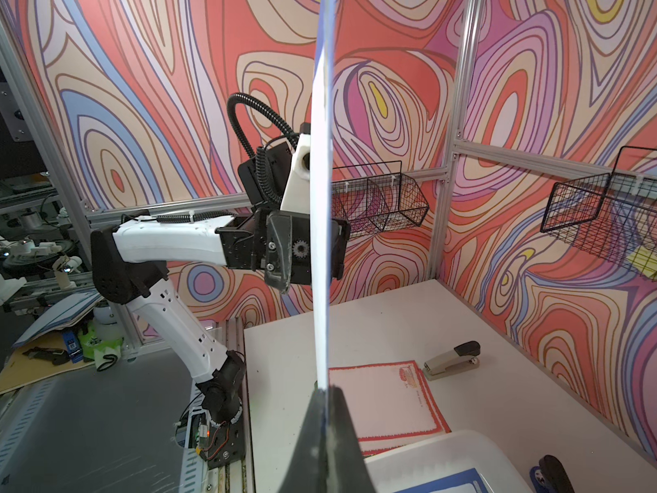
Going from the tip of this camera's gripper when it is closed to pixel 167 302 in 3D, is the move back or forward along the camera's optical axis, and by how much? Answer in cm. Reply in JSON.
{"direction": "forward", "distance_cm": 39.1}

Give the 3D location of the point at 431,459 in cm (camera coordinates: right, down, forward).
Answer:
(18.9, 36.4, 50.2)

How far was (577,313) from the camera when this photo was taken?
0.638 meters

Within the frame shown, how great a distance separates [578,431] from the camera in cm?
56.2

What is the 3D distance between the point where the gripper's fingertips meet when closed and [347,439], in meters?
0.027

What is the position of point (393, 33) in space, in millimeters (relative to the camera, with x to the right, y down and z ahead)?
(170, -513, 710)

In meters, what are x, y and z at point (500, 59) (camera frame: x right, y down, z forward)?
(0.443, -0.446, 0.698)

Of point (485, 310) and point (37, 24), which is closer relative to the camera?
point (37, 24)

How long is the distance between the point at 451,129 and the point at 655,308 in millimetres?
616

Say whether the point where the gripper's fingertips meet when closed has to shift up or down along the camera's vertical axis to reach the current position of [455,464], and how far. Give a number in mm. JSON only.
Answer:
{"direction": "down", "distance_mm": 327}

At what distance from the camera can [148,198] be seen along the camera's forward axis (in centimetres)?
68.6

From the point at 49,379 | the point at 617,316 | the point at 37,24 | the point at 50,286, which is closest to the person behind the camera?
the point at 37,24

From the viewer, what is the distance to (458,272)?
975mm

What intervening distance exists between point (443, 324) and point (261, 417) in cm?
56.3

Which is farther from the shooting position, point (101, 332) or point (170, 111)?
point (101, 332)

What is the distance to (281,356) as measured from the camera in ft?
2.483

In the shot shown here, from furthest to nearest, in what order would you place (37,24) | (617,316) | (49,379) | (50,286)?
(50,286)
(49,379)
(617,316)
(37,24)

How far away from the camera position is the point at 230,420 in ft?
1.939

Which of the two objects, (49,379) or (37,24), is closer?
(37,24)

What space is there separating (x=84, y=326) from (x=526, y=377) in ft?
4.003

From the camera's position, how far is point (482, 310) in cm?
90.0

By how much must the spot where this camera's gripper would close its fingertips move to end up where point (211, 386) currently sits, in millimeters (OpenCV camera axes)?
(-229, 203, 444)

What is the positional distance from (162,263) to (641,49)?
2.953 feet

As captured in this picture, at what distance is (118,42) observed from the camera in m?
0.556

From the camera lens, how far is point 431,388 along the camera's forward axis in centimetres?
66.0

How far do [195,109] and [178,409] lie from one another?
643mm

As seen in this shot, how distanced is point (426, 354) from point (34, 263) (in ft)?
4.767
